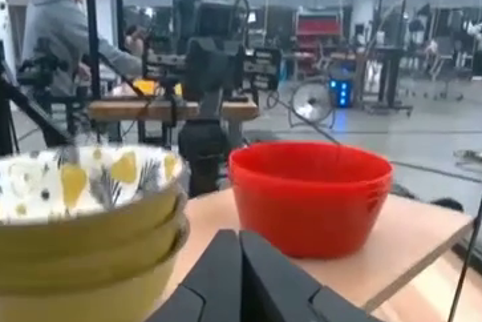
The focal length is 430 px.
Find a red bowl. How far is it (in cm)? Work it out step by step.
Location: (310, 186)
Edge pixels: (235, 196), (383, 203)
Size in the image = sqrt((383 - 235)**2 + (203 - 196)**2) = 148 px
Actual size ~ 10.2 cm
Distance = focal length * actual size / size in the image = 430 * 10.2 / 148 = 29.6 cm
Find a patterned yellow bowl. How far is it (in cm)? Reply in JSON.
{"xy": [61, 201], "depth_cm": 25.7}
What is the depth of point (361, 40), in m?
4.07
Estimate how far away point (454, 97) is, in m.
4.05
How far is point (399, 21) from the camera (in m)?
3.99
